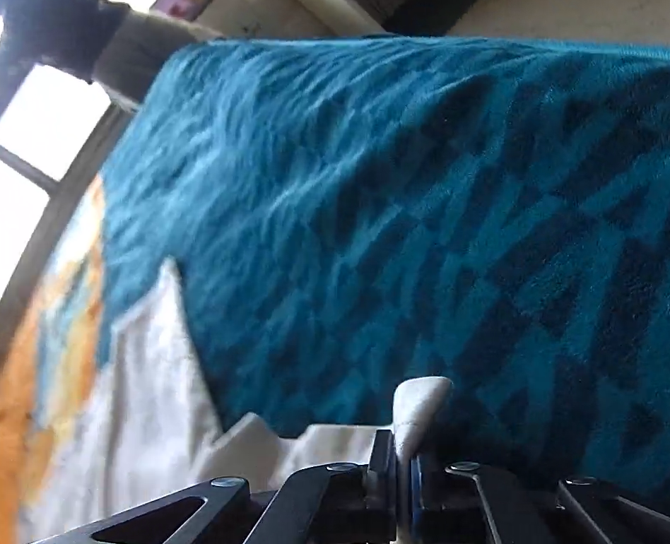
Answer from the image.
is the spot at pixel (456,246) nearer to camera compared to the spot at pixel (563,174)
Options: No | Yes
No
From the spot at pixel (563,174), how far is the spot at pixel (504,187)?
Options: 0.022 m | 0.042 m
0.022 m
Of the spot at pixel (66,490) and the spot at pixel (538,196), is the latter farther from the camera?
Options: No | Yes
No
When you look at this picture and think about how far things are from the camera, which would you say is nearer, the spot at pixel (129,241) or the spot at pixel (239,338)?
Options: the spot at pixel (129,241) | the spot at pixel (239,338)
the spot at pixel (239,338)
